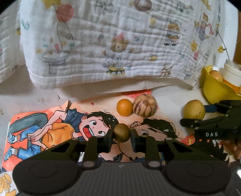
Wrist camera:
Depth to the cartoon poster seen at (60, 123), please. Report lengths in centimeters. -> 19.7cm
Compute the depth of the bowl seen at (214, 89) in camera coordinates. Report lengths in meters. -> 0.244m
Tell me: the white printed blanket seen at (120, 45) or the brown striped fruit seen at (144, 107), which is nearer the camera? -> The white printed blanket
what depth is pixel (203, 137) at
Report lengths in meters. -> 0.133m
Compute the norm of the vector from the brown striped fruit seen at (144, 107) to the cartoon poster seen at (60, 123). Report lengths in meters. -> 0.172m
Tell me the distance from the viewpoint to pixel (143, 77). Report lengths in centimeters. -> 22.9cm
